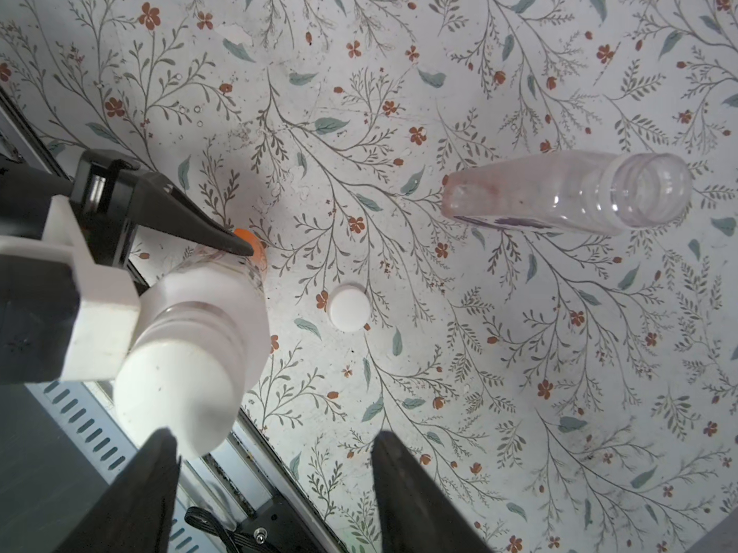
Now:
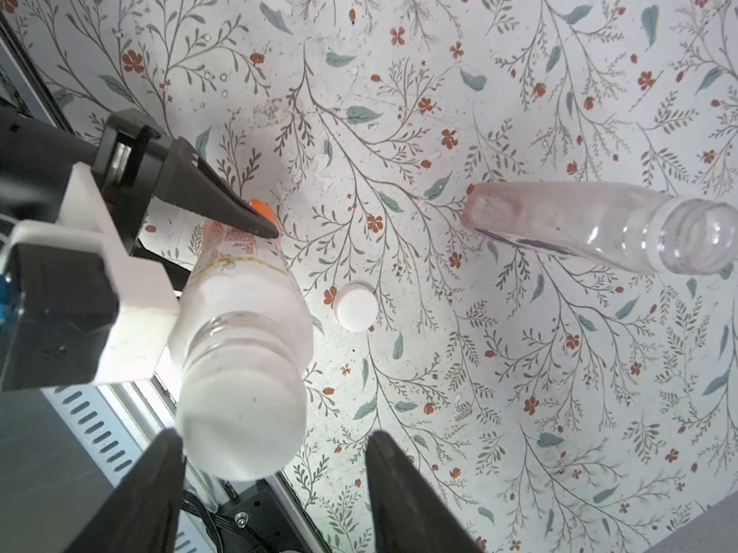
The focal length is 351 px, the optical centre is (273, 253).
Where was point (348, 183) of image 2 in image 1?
[325, 189]
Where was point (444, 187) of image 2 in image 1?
[419, 181]
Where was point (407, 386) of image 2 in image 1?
[412, 382]
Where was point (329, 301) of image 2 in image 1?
[321, 305]
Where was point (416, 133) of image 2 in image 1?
[384, 135]
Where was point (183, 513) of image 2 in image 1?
[200, 531]
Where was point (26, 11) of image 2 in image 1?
[19, 78]
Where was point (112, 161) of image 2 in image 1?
[89, 192]
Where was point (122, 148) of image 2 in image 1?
[97, 179]
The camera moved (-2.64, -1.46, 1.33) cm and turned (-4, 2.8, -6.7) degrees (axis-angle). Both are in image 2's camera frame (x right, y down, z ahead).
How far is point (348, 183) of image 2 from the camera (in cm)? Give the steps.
Match in image 1: (325, 189)
Lens distortion: small
Without the rotation = (325, 189) rotated by (4, -2.8, 6.7) degrees = (317, 169)
Disparity in x = 317 - 348 = -31 px
Pixels from centre = 317 - 273 = 44 px
Depth = (focal length * move right - pixels from centre * move ahead) / disparity = (351 * (-2.64) - 44 * 1.33) / (-31) = (-926.64 - 58.52) / (-31) = -985.16 / (-31) = 31.8 cm
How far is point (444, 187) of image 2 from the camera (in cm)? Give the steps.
Match in image 1: (419, 181)
Lens distortion: small
Without the rotation = (419, 181) rotated by (4, -2.8, 6.7) degrees = (410, 173)
Disparity in x = 410 - 444 = -34 px
Pixels from centre = 410 - 273 = 137 px
Depth = (focal length * move right - pixels from centre * move ahead) / disparity = (351 * (-2.64) - 137 * 1.33) / (-34) = (-926.64 - 182.21) / (-34) = -1108.85 / (-34) = 32.6 cm
